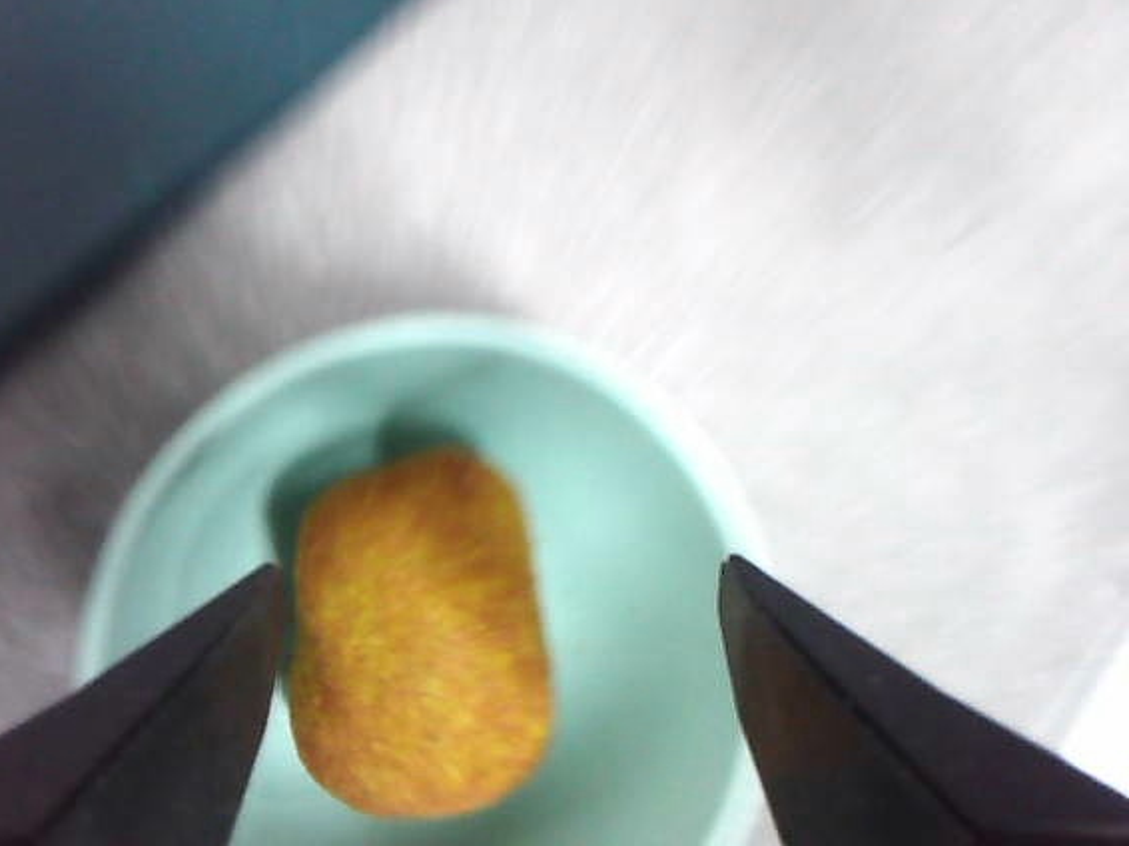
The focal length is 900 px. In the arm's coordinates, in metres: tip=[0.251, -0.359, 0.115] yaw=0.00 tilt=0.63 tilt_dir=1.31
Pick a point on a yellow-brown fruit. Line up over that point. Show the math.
Yellow-brown fruit: pixel (421, 627)
Going straight down, the gripper lands at: (466, 590)
Error right in the picture ≈ -0.008 m
Error up in the picture ≈ -0.006 m
Picture right, in the arm's axes = (cos(yaw), sin(yaw)) = (cos(0.00), sin(0.00)) = (1.000, 0.000)
Picture up, in the arm's axes = (-sin(yaw), cos(yaw)) = (0.000, 1.000)
Move = error right × picture right + error up × picture up = -0.008 × (1.000, 0.000) + (-0.006) × (0.000, 1.000) = (-0.008, -0.006) m
Goal = tip + move = (0.251, -0.359) + (-0.008, -0.006) = (0.243, -0.365) m
Length of the move = √((-0.008)² + (-0.006)²) = 0.010 m
Already lined up (within 0.02 m)? 0.010 < 0.02, so yes
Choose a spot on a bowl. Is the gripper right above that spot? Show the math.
Bowl: pixel (643, 487)
Going straight down, the gripper lands at: (466, 590)
Error right in the picture ≈ 0.039 m
Error up in the picture ≈ 0.021 m
Picture right, in the arm's axes = (cos(yaw), sin(yaw)) = (cos(0.00), sin(0.00)) = (1.000, 0.000)
Picture up, in the arm's axes = (-sin(yaw), cos(yaw)) = (0.000, 1.000)
Move = error right × picture right + error up × picture up = 0.039 × (1.000, 0.000) + 0.021 × (0.000, 1.000) = (0.039, 0.021) m
Goal = tip + move = (0.251, -0.359) + (0.039, 0.021) = (0.290, -0.338) m
Length of the move = √(0.039² + 0.021²) = 0.044 m
Lined up (within 0.02 m)? 0.044 ≥ 0.02, so no
